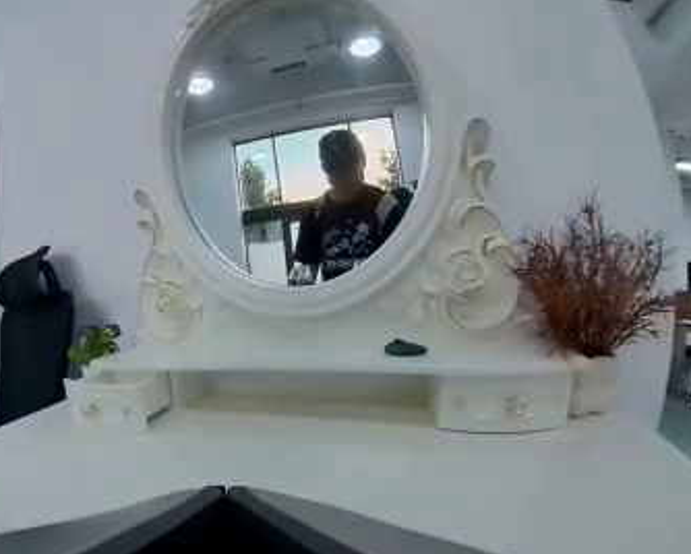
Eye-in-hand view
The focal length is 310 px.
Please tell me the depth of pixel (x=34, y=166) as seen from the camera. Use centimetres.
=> 68.7
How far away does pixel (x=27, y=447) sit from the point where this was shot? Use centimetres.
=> 23.8
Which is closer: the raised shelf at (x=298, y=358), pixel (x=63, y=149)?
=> raised shelf at (x=298, y=358)
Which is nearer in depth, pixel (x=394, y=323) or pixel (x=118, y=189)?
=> pixel (x=394, y=323)
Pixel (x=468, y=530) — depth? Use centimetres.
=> 20.6
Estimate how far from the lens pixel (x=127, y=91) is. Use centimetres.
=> 61.3
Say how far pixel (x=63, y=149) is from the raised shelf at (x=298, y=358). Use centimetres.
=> 92.3
